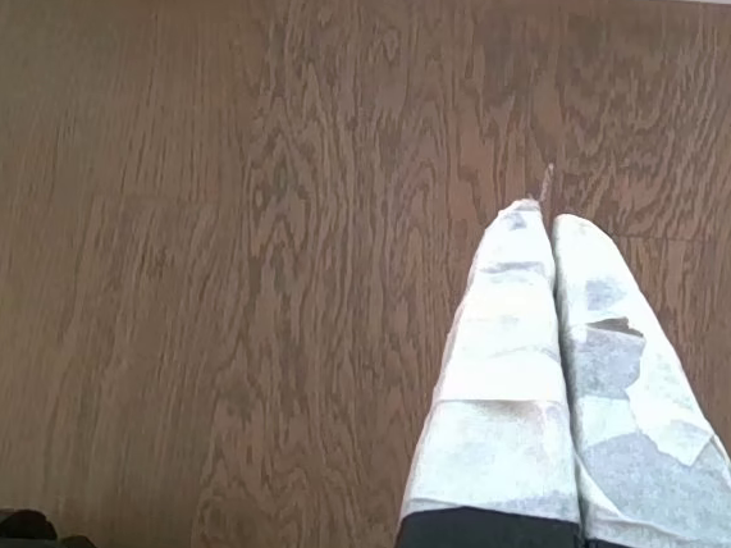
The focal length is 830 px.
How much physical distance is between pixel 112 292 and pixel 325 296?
0.571 feet

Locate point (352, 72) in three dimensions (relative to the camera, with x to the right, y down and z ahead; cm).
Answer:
(-1.0, -17.4, 72.2)

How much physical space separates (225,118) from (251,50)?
2.59 inches

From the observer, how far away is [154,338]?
0.688 metres

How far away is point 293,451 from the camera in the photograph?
657 millimetres

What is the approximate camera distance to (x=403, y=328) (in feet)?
2.195

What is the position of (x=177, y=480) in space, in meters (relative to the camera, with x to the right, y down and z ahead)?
(-0.144, 0.161, 0.661)

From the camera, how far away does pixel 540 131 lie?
2.264ft

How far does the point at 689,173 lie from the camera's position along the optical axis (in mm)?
667

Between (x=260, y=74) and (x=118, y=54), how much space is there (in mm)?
126

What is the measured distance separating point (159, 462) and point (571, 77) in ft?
1.518

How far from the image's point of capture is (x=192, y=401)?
2.211ft

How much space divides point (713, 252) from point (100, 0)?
1.885 feet

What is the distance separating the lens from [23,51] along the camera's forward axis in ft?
2.491

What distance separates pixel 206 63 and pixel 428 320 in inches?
11.70

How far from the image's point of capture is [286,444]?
0.659 metres

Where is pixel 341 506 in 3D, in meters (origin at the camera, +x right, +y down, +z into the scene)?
(-0.018, 0.180, 0.644)

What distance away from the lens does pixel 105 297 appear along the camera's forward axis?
70.1 cm
